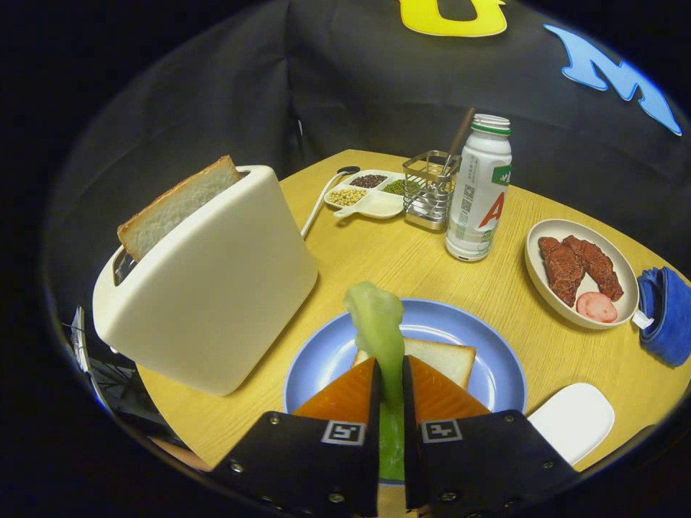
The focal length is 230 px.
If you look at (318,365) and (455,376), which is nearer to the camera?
(455,376)

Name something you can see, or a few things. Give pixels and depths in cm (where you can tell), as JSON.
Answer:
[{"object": "cream toaster", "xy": [209, 288], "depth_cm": 15.3}, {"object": "white bottle", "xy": [479, 191], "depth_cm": 19.9}, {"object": "small white tray", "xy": [573, 419]}, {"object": "blue plate", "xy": [324, 356], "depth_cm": 20.1}, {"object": "pale green leafy stalk", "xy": [378, 324]}, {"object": "blue cloth", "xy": [670, 313]}]

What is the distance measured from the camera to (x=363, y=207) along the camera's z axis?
15.75 inches

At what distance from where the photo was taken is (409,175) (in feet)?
1.02

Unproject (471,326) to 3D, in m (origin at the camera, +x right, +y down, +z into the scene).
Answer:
(0.110, 0.070, 0.177)

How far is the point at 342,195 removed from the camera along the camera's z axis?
16.67 inches

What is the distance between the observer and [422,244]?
0.32 m

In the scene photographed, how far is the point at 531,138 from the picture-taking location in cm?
31.4

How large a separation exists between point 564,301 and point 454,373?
16.4cm

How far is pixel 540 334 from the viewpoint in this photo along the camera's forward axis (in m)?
0.17

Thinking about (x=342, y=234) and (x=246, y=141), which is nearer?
(x=342, y=234)

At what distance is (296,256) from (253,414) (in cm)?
20.7

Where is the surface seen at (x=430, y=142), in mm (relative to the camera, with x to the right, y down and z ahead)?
(210, -361, 516)

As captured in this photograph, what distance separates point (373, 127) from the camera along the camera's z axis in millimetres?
595

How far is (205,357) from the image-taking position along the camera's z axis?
15.6 cm

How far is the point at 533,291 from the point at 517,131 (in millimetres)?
426

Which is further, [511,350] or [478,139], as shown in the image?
[478,139]

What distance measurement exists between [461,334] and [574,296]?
0.16 m
